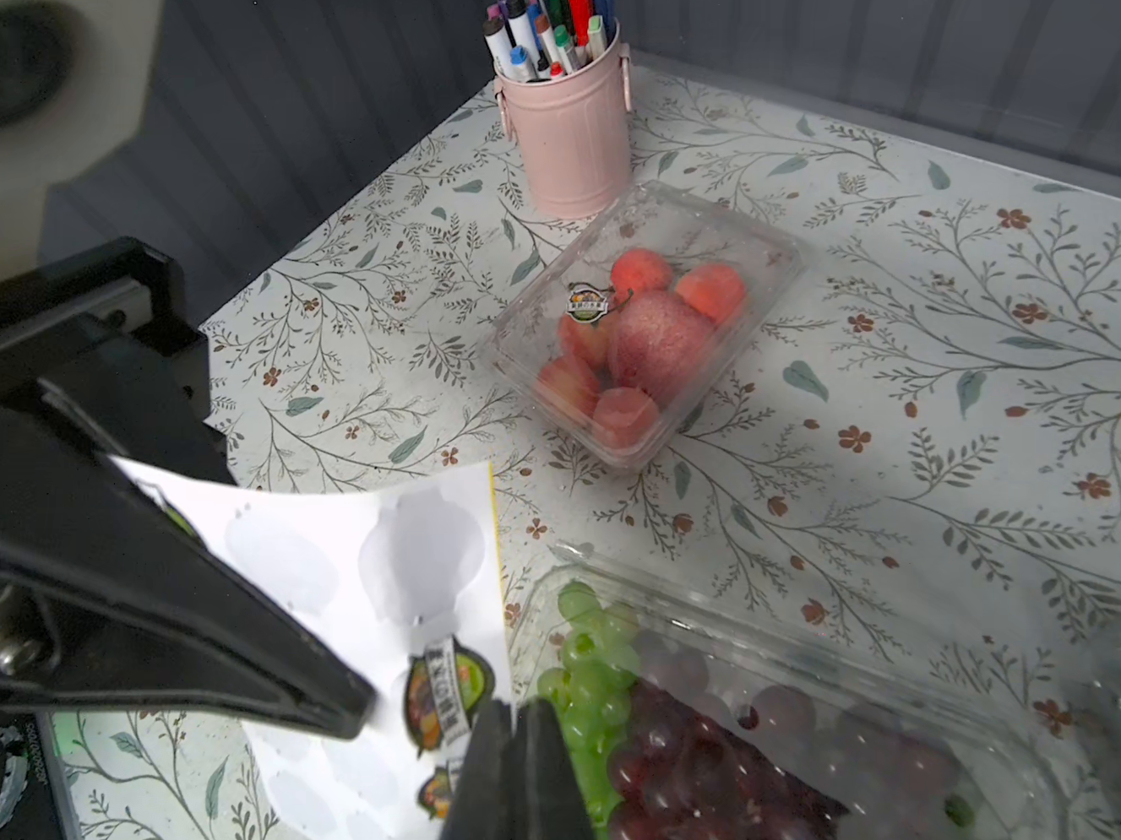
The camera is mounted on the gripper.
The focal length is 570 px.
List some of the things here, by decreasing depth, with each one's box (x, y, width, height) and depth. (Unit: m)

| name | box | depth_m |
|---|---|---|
| pink metal bucket | [494, 41, 138, 178] | 0.430 |
| red peach | [612, 247, 62, 59] | 0.377 |
| red peach | [558, 315, 54, 56] | 0.348 |
| red peach | [675, 263, 71, 63] | 0.333 |
| red peach | [537, 355, 63, 72] | 0.330 |
| clear plastic fruit container | [487, 182, 320, 288] | 0.330 |
| red peach | [607, 290, 108, 116] | 0.316 |
| red peach | [591, 387, 69, 64] | 0.304 |
| green grape | [558, 581, 41, 40] | 0.284 |
| green grape | [536, 666, 35, 47] | 0.269 |
| red grape | [751, 685, 64, 54] | 0.230 |

